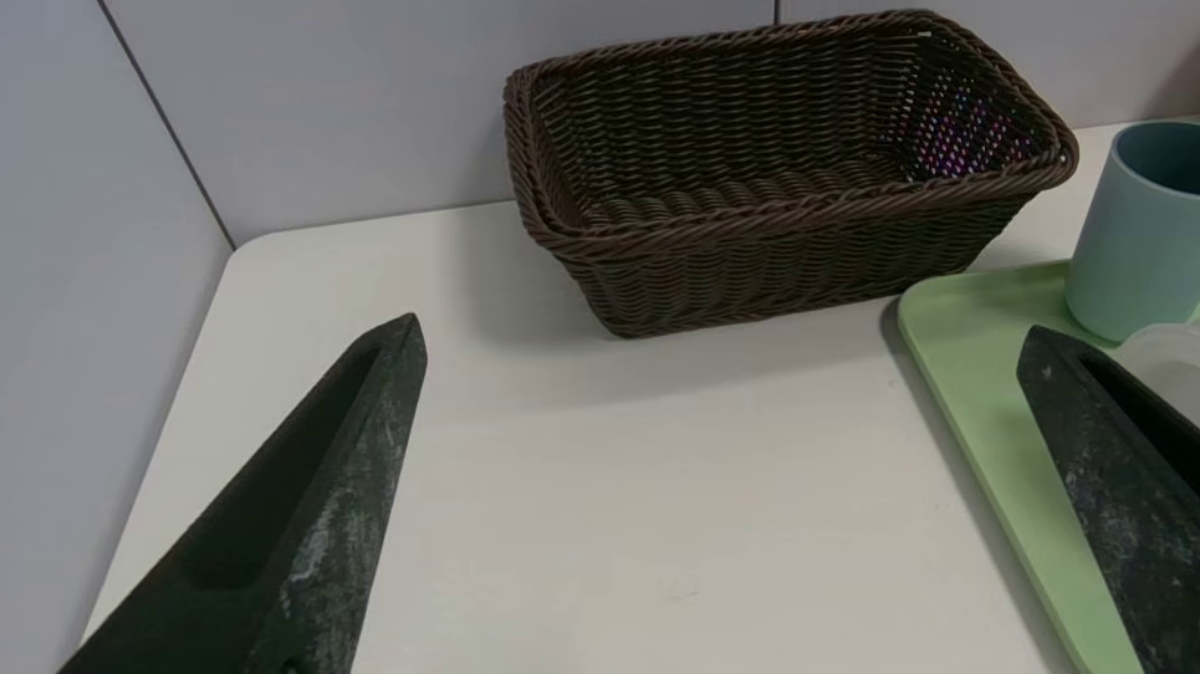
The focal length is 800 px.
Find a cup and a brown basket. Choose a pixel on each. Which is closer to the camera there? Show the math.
Cup: pixel (1159, 205), depth ≈ 37.7 cm
Brown basket: pixel (766, 170), depth ≈ 57.3 cm
Compare the depths: 37.7 < 57.3
Answer: cup
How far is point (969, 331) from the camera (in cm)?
46.0
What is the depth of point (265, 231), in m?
0.581
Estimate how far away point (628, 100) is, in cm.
52.5
